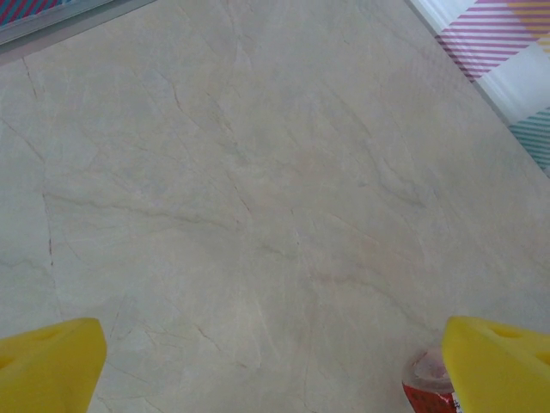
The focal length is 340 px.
<question>camera to the surface at (177, 306) distance pls</question>
<answer>Seen from the camera, the surface at (177, 306) lies at a depth of 23.8 cm.</answer>
<question>Which is the closer of the two, the surface at (98, 221) or the surface at (463, 268)?</question>
<answer>Looking at the surface at (98, 221) and the surface at (463, 268), the camera sits closer to the surface at (98, 221).</answer>
<question>Please report the distance between the lens and the surface at (30, 334).</question>
<answer>The estimated depth of the surface at (30, 334) from the camera is 8.0 cm.</answer>
<question>Could you work out the distance between the surface at (177, 306) and the surface at (30, 334)?</question>
<answer>The surface at (177, 306) and the surface at (30, 334) sit about 16.3 cm from each other.</answer>
<question>If I'm looking through this camera, how far away is the surface at (69, 118)?</question>
<answer>From where the picture was taken, the surface at (69, 118) is about 24.3 cm away.</answer>
